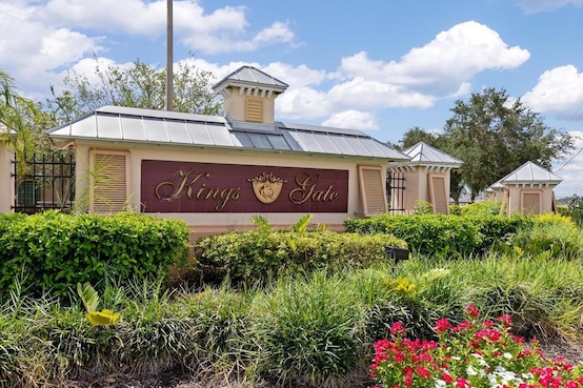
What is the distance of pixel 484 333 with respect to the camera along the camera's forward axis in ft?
14.4

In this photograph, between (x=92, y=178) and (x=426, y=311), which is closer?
(x=426, y=311)

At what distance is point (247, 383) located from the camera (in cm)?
471

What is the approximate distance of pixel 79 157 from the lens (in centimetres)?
831

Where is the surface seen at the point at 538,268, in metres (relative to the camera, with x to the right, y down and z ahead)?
(4.03, 1.22, 7.47)

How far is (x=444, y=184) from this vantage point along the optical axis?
1388 centimetres

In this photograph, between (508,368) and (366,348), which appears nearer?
(508,368)

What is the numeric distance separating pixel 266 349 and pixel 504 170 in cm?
2878

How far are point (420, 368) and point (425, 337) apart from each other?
1.67 meters

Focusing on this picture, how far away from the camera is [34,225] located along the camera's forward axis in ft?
19.9

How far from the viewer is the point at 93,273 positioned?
6.22 metres

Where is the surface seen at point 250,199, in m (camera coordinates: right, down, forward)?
(-0.89, 0.12, 9.85)

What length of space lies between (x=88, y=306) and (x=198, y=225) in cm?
419

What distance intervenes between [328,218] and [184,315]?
5.98 meters

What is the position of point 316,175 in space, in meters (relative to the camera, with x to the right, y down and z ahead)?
(0.58, -0.44, 10.62)

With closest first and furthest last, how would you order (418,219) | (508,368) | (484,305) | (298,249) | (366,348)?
(508,368) < (366,348) < (484,305) < (298,249) < (418,219)

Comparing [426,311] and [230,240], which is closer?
[426,311]

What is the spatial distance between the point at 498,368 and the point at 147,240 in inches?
189

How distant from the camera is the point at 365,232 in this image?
10.3 metres

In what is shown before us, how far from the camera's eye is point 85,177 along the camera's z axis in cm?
828

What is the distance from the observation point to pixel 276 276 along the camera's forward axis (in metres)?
7.56

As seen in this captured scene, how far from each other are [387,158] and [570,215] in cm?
849

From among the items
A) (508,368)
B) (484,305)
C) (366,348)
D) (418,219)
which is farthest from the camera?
(418,219)
